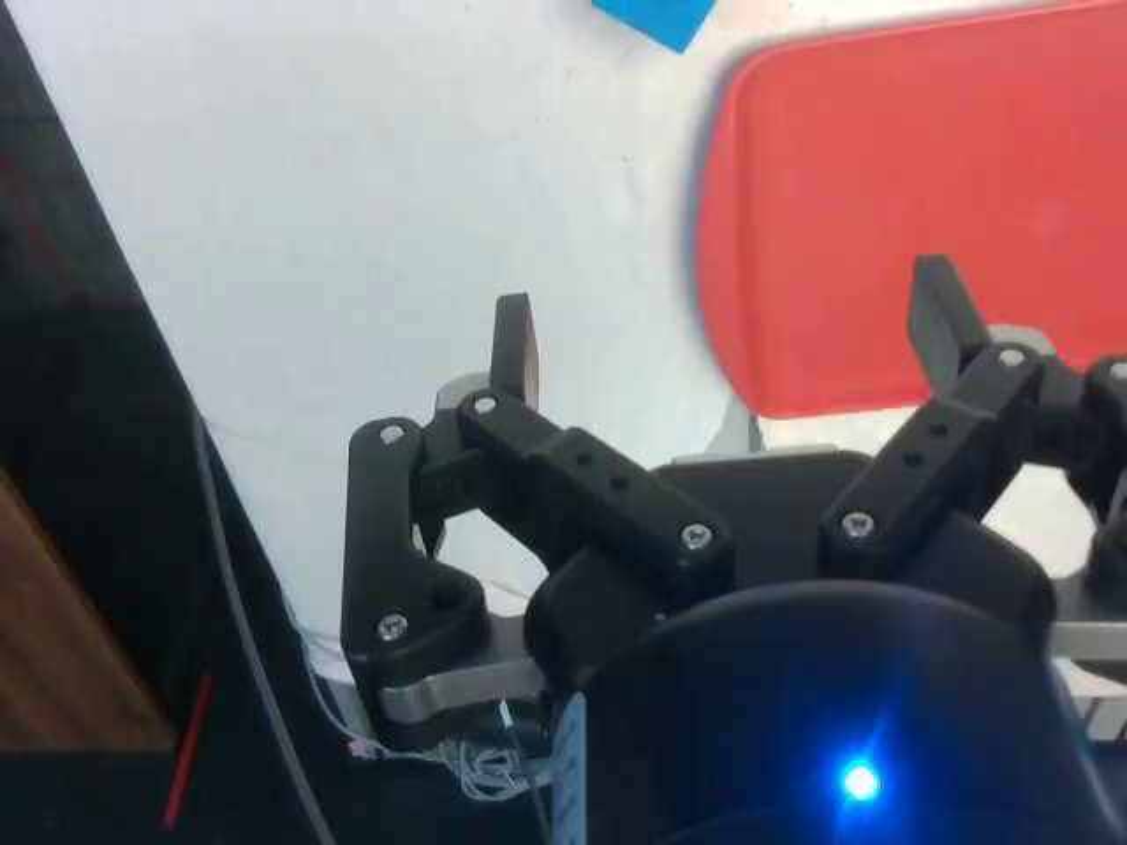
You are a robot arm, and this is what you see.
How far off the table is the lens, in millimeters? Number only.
521
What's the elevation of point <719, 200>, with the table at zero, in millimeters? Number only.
27
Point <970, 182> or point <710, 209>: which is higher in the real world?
point <710, 209>
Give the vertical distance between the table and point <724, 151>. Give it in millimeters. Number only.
24
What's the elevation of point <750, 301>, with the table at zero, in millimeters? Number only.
15
